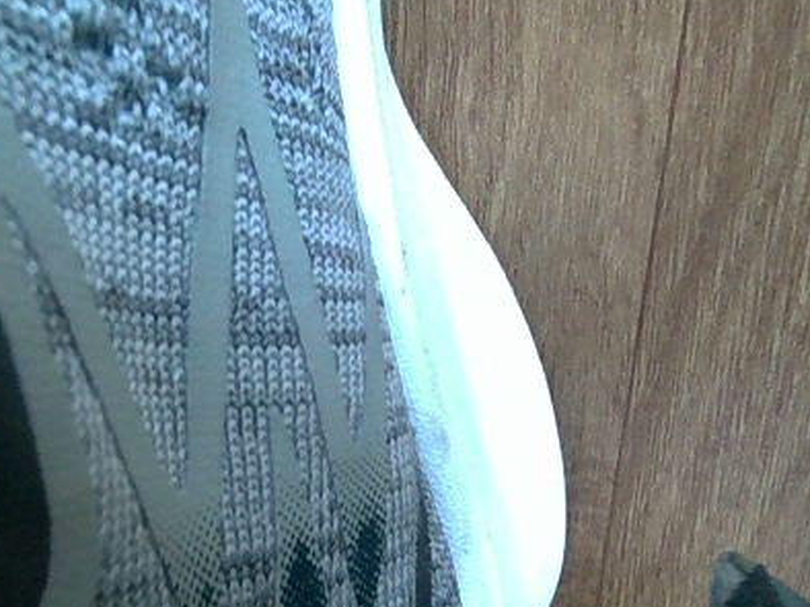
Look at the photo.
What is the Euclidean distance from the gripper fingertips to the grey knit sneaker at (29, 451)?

About 2.5 in.

